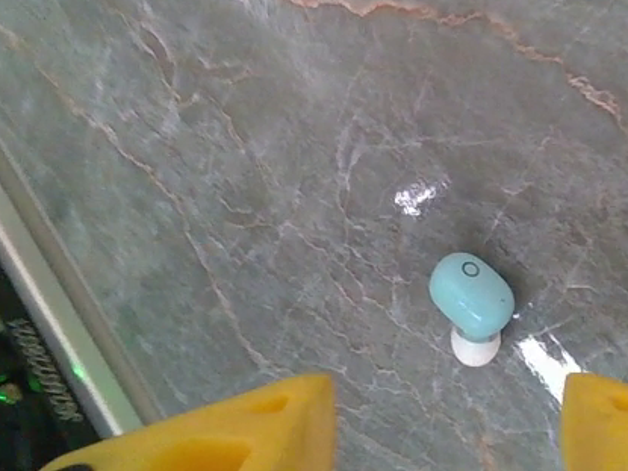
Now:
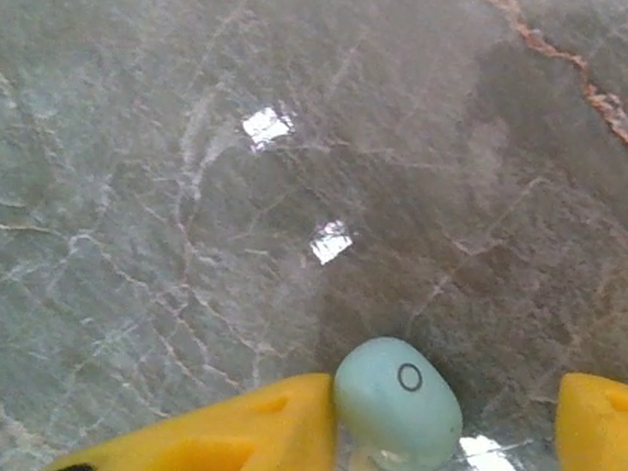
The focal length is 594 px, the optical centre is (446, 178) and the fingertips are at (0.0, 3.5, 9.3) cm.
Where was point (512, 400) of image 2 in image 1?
[555, 290]
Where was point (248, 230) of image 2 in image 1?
[380, 204]
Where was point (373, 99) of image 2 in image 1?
[441, 108]
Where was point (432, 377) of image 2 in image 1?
[487, 271]
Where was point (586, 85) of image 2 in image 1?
[565, 74]
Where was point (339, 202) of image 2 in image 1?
[430, 175]
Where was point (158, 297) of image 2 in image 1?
[332, 256]
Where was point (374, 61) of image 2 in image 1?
[439, 85]
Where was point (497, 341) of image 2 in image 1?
[539, 250]
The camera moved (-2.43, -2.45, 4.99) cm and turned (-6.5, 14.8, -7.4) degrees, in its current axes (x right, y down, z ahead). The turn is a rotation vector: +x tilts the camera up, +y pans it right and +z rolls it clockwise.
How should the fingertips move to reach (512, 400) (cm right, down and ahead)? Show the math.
In image 1: (555, 290)
Lens distortion: small
Corrected for the turn = (555, 290) rotated by (6.5, -14.8, 7.4) degrees = (389, 223)
Shift in y = 223 - 400 = -177 px
Pixels from centre = 223 - 178 = 45 px
Depth = (focal length × move down - pixels from centre × move ahead) / shift = (594 × (-2.45) - 45 × 4.99) / (-177) = (-1455.3 - 224.55) / (-177) = -1679.85 / (-177) = 9.5 cm
Right of the camera = (x - centre x) × depth / focal length = (512 - 446) × 9.5 / 594 = 1.1 cm
Down from the camera = (y - centre y) × depth / focal length = (400 - 178) × 9.5 / 594 = 3.6 cm
Offset = (right, down, depth) - fingertips = (1.1, 3.6, 9.5) - (0.0, 3.5, 9.3) = (1.1, 0.1, 0.2) cm
Between the fingers? yes
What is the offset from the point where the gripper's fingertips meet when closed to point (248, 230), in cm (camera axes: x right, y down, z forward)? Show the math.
In image 1: (380, 204)
Lens distortion: small
Corrected for the turn = (380, 204) rotated by (6.5, -14.8, 7.4) degrees = (218, 116)
Shift in y = 116 - 230 = -114 px
Pixels from centre = 116 - 178 = -62 px
Depth = (focal length × move down - pixels from centre × move ahead) / shift = (594 × (-2.45) - (-62) × 4.99) / (-114) = (-1455.3 - (-309.38)) / (-114) = -1145.92 / (-114) = 10.1 cm
Right of the camera = (x - centre x) × depth / focal length = (248 - 446) × 10.1 / 594 = -3.4 cm
Down from the camera = (y - centre y) × depth / focal length = (230 - 178) × 10.1 / 594 = 0.9 cm
Offset = (right, down, depth) - fingertips = (-3.4, 0.9, 10.1) - (0.0, 3.5, 9.3) = (-3.4, -2.6, 0.8) cm
Between the fingers? no
